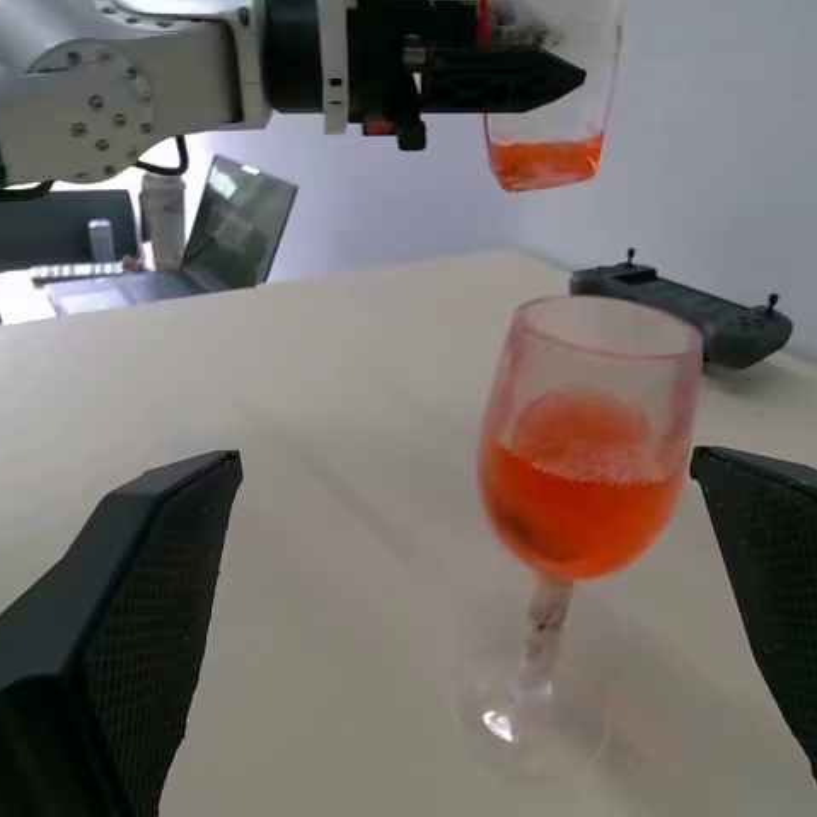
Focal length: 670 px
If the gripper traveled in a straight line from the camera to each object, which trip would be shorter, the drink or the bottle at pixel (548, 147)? The drink
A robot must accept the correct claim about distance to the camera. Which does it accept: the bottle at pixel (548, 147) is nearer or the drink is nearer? The drink is nearer
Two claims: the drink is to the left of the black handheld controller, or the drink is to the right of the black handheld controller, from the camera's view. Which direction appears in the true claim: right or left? Left
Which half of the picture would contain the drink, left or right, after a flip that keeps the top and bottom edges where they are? Left
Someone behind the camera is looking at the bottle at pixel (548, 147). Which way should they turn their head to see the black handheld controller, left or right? Right
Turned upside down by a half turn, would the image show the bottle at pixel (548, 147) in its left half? Yes
